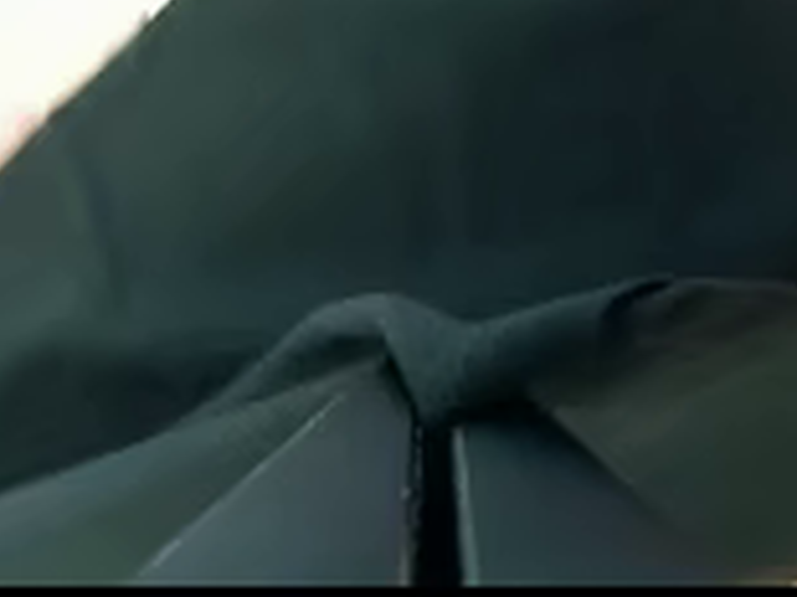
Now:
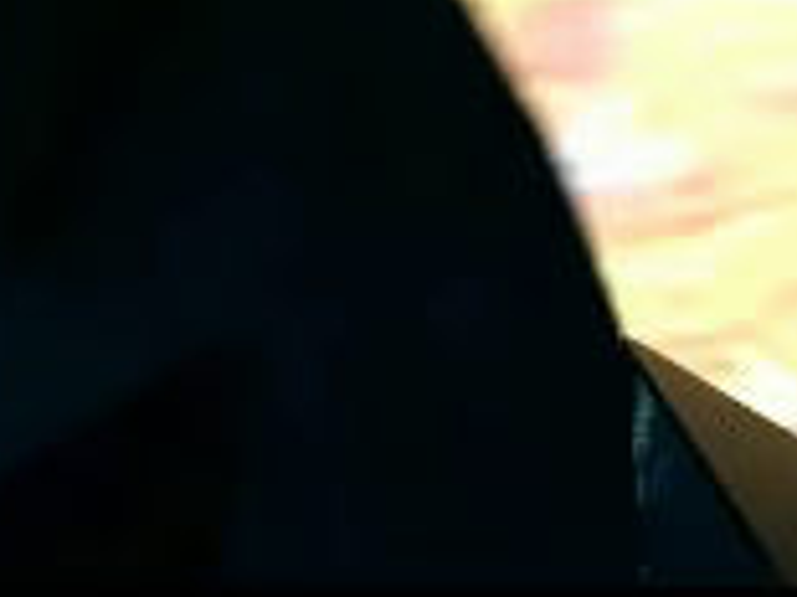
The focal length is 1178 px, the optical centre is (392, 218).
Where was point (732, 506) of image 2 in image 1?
on the gripper
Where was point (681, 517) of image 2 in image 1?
on the gripper
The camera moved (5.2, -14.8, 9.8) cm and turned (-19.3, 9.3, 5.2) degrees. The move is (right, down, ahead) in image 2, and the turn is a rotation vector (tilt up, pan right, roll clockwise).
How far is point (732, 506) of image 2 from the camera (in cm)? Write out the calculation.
In image 1: it moves with the camera, so can't triangulate
Estimated depth: about 12.5 cm
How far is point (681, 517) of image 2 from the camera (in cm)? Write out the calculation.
In image 1: it moves with the camera, so can't triangulate
Estimated depth: about 14.2 cm
